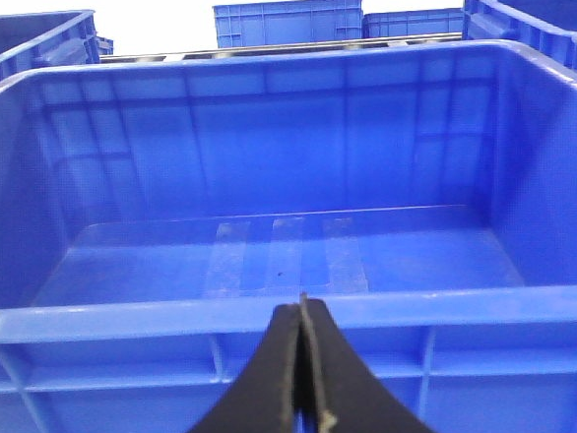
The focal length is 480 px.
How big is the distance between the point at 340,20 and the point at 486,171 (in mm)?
1058

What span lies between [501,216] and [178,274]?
0.939 ft

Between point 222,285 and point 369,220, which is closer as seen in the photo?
point 222,285

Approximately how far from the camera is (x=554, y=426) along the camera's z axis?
0.18 metres

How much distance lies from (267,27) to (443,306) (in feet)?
4.46

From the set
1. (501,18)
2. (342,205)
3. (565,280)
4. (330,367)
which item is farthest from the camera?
(501,18)

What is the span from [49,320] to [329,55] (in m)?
0.33

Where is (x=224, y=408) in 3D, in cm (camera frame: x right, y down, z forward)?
(-1.0, 2.8, 7.3)

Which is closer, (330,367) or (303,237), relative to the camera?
(330,367)

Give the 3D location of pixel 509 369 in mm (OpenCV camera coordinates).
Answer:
(71, 49, 157)

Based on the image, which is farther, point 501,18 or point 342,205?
point 501,18

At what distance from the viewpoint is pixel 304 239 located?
45.5cm

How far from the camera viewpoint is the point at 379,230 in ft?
1.51

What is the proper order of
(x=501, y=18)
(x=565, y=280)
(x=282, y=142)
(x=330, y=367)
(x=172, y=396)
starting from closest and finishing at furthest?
(x=330, y=367)
(x=172, y=396)
(x=565, y=280)
(x=282, y=142)
(x=501, y=18)

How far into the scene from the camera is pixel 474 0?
2.042ft

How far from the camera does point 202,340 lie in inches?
6.00

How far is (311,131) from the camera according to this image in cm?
44.3

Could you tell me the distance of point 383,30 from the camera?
165.9 cm

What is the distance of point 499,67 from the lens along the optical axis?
404mm

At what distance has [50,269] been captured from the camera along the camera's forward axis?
43.4 centimetres

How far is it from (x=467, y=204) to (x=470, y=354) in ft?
1.14

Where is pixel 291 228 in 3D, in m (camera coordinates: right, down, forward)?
(0.003, 0.012, 0.470)

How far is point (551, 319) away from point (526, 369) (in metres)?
0.03
